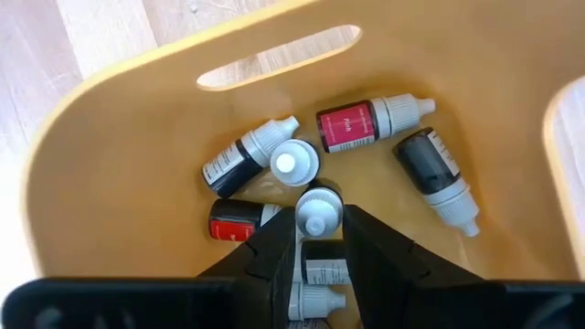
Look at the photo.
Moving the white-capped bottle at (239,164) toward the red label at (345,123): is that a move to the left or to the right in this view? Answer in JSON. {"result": "right"}
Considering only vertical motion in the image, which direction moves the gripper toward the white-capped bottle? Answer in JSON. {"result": "up"}
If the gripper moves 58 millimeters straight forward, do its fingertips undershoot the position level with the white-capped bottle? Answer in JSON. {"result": false}
